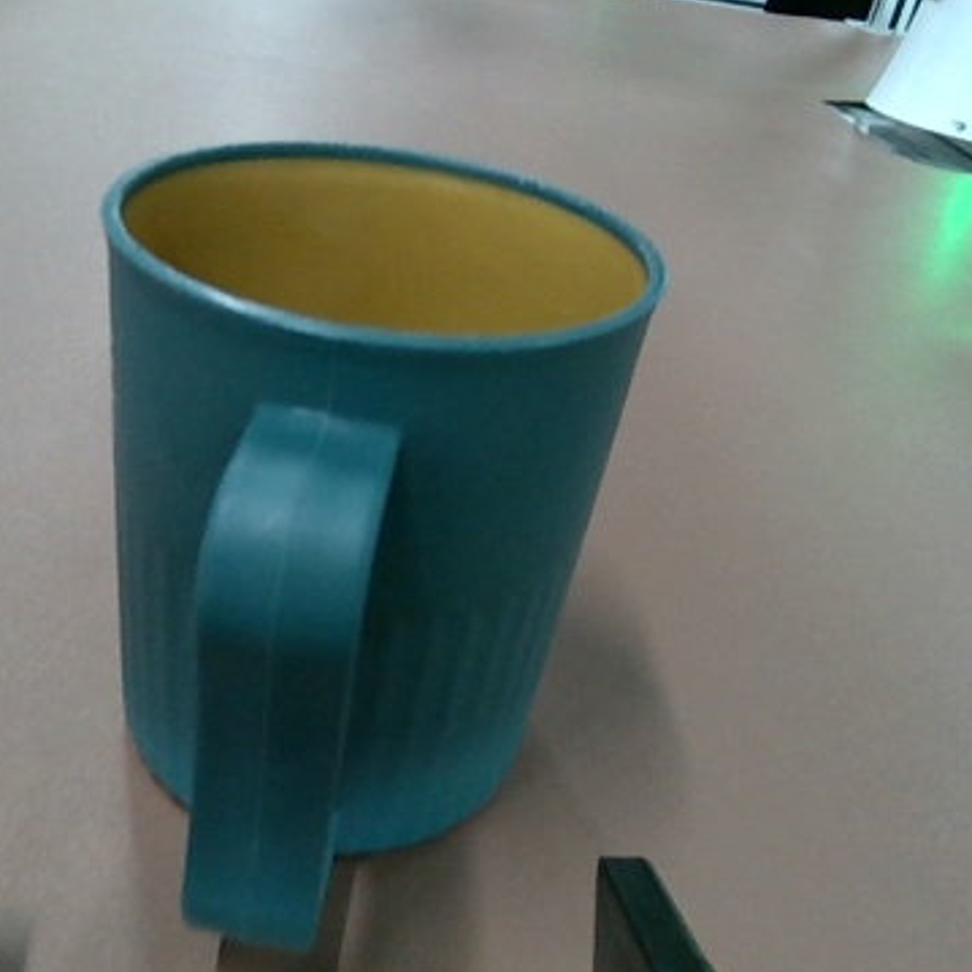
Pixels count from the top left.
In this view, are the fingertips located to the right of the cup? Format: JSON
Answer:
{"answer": false}
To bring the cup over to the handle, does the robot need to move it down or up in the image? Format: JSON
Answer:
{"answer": "down"}
